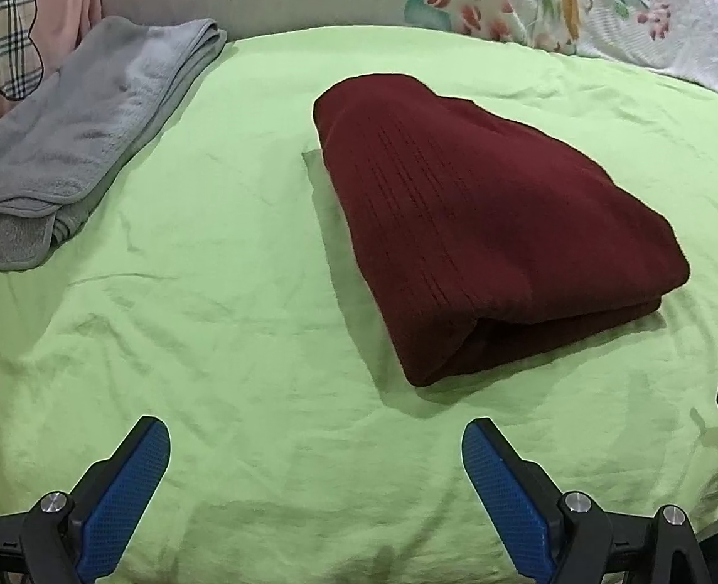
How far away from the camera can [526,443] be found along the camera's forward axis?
181mm

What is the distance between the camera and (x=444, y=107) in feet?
0.99

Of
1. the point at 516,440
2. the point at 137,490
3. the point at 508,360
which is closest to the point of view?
the point at 137,490

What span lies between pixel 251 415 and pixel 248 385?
0.02 meters

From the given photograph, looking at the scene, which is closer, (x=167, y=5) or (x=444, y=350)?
(x=444, y=350)

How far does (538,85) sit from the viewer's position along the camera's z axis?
1.511 feet

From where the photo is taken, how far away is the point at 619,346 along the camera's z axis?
0.22m

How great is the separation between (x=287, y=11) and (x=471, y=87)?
1.092 ft

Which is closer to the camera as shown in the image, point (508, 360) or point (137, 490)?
point (137, 490)

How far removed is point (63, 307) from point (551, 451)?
344mm

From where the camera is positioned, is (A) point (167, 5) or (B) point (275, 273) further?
(A) point (167, 5)

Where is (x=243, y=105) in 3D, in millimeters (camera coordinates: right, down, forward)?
(-136, -232, 425)

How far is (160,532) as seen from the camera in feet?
0.50

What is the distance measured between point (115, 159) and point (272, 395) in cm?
31.9

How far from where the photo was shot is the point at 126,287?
9.63 inches

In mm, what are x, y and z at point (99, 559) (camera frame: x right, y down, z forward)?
(-54, 57, 54)

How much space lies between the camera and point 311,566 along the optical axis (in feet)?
0.50

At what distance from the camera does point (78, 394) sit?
0.630 ft

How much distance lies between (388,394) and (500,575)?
0.12 metres

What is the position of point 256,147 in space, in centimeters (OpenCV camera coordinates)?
(-10.0, -14.6, 36.3)

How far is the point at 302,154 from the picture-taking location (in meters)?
0.35

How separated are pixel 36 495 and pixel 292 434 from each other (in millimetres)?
171

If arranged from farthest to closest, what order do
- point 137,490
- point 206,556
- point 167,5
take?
point 167,5 → point 206,556 → point 137,490
